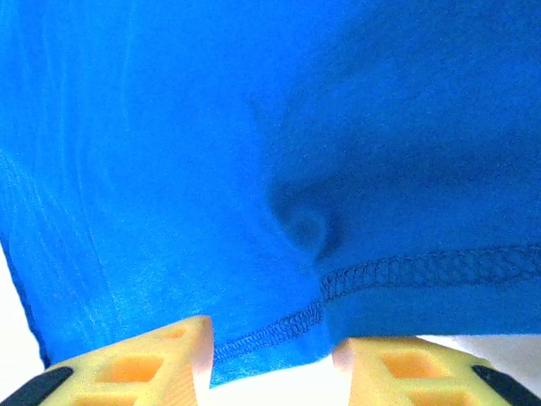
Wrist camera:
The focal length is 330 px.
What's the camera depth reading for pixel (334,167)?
9.8 cm
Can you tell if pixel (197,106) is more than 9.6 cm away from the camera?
yes
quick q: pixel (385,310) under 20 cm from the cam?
yes
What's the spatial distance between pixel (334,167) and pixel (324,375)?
7.5 cm
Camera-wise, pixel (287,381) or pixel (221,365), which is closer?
pixel (287,381)
